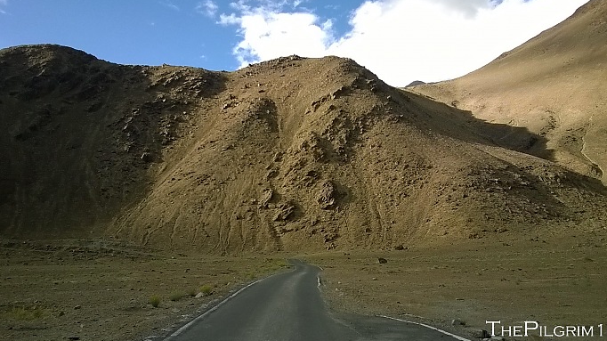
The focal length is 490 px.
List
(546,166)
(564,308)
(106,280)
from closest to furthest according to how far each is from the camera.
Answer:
(564,308)
(106,280)
(546,166)

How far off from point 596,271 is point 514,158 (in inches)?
1861

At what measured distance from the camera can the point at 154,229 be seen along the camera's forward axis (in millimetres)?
63767

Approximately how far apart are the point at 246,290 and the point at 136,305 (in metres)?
5.85

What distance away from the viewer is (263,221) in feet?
215

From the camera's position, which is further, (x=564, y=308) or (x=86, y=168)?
(x=86, y=168)

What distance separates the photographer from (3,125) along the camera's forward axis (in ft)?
258

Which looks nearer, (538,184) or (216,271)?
(216,271)

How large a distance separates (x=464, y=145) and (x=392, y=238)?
76.3ft

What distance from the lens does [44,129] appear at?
8053 cm

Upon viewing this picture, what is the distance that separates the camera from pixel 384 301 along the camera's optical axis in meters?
19.4

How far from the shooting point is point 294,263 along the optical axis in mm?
48661

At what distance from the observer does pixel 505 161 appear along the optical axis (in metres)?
68.5

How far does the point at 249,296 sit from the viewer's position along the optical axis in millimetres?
20275

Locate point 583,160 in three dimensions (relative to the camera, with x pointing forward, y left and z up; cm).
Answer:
(7159, -4166, 145)

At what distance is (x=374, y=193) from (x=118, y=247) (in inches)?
1308

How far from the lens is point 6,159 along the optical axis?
7308 centimetres

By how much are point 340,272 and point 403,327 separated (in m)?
24.8

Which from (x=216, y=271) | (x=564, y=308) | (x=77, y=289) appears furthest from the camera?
(x=216, y=271)

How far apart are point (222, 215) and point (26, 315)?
49411mm

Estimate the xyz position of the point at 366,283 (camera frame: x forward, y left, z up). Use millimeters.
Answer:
(27744, -3609, -6495)

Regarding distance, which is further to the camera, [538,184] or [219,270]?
[538,184]

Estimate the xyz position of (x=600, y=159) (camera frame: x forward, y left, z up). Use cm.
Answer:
(6993, -4318, 155)
